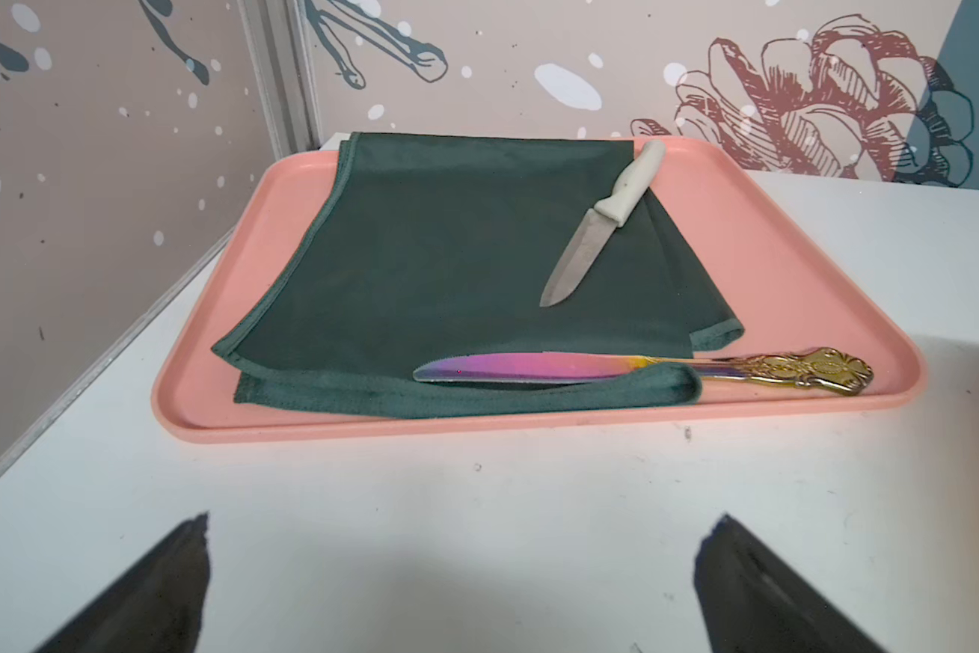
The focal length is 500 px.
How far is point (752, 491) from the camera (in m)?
0.213
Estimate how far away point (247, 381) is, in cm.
25.8
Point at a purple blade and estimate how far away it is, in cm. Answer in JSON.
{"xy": [535, 367], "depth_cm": 25.8}
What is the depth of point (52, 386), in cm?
30.0
